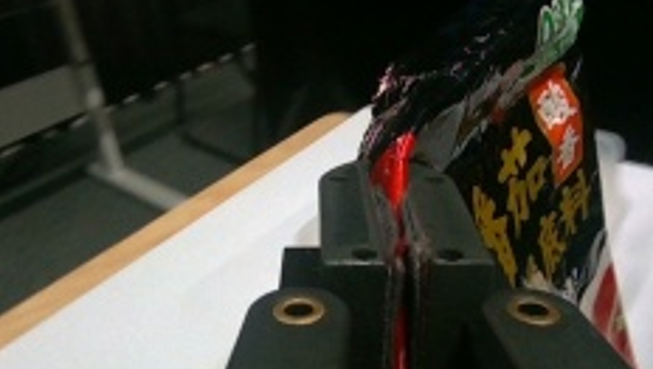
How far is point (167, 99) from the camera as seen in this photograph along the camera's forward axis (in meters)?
2.627

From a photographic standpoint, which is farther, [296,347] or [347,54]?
[347,54]

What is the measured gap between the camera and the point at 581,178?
0.178 m

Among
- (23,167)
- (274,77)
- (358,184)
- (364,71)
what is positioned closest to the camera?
(358,184)

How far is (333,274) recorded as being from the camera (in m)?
0.078

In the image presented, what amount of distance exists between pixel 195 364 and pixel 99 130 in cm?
166.0

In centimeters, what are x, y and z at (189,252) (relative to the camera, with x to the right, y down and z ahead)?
(-12.1, 6.0, 53.9)

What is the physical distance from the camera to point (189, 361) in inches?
16.79

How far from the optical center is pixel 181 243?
552 mm

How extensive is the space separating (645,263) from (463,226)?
45.0 centimetres

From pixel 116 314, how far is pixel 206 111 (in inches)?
81.69

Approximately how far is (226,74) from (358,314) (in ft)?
9.321

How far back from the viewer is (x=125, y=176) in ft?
6.517

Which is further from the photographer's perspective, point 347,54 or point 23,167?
point 23,167

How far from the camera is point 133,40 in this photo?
2.526m

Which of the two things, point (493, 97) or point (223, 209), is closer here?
point (493, 97)

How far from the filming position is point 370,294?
7.8cm

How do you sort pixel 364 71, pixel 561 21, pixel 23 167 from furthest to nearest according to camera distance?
pixel 23 167 → pixel 364 71 → pixel 561 21

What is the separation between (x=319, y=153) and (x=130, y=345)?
0.309 meters

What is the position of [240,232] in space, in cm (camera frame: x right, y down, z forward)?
(-7.8, 4.4, 55.8)

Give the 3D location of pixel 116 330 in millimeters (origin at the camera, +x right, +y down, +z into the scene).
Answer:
(-159, 111, 460)

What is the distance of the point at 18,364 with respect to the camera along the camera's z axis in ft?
1.439

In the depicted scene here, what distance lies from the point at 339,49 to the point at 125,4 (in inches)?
49.25
